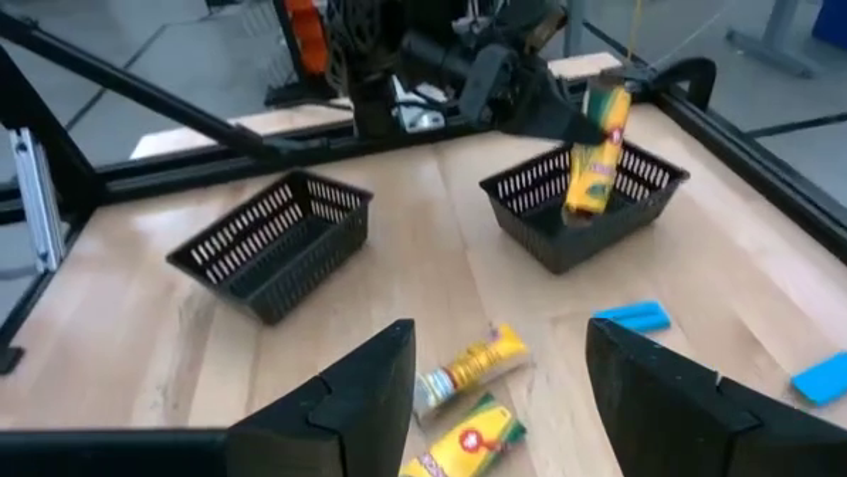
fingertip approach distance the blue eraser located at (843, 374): 16 cm
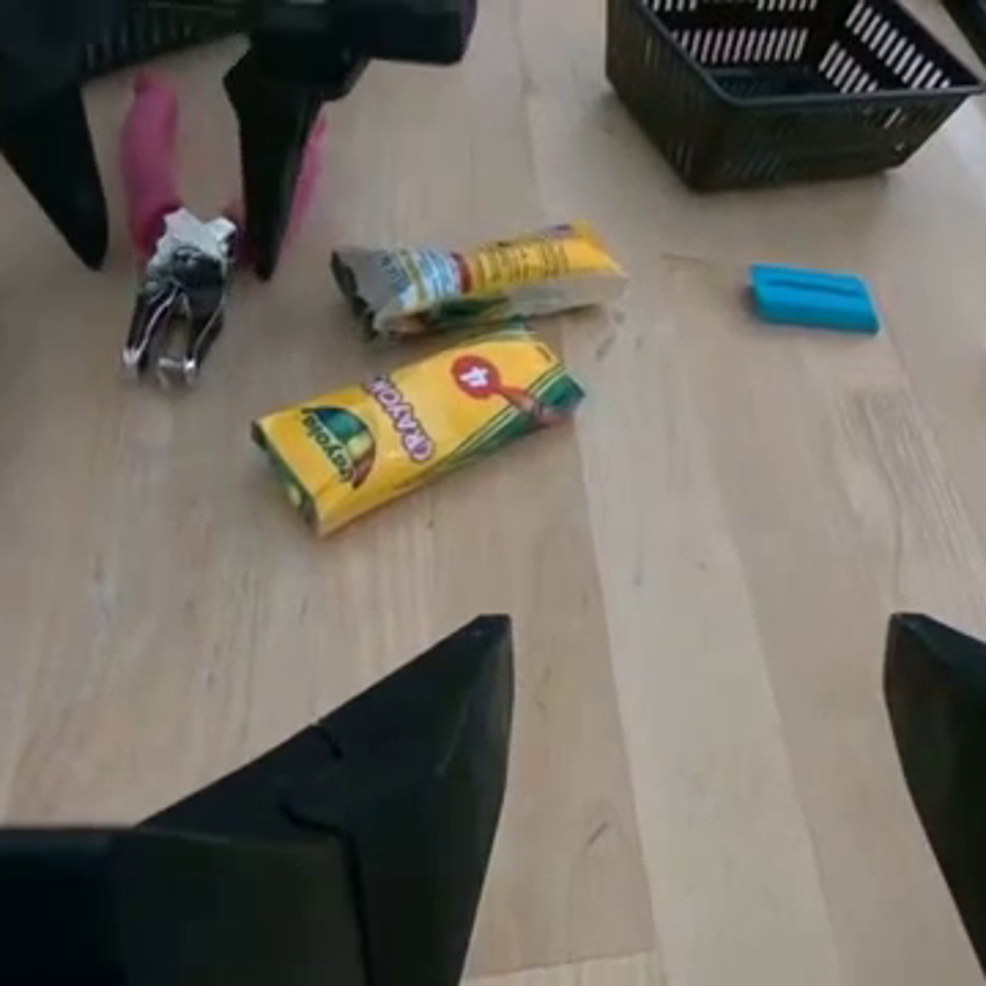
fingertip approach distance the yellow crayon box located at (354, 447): 14 cm
